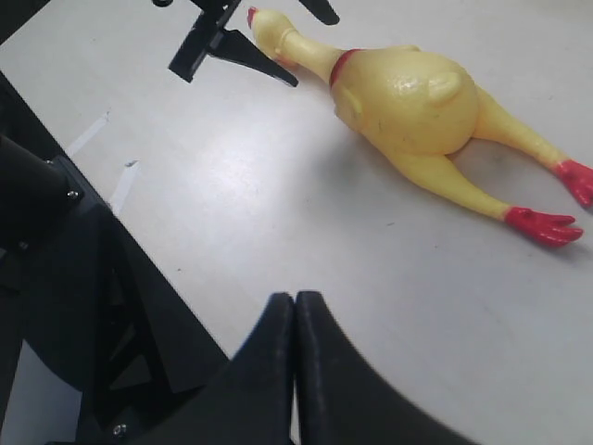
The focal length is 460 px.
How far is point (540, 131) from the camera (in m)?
0.36
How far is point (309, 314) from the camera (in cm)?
10.0
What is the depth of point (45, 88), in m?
0.68
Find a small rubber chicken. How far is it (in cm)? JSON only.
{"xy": [404, 96], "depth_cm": 33.7}
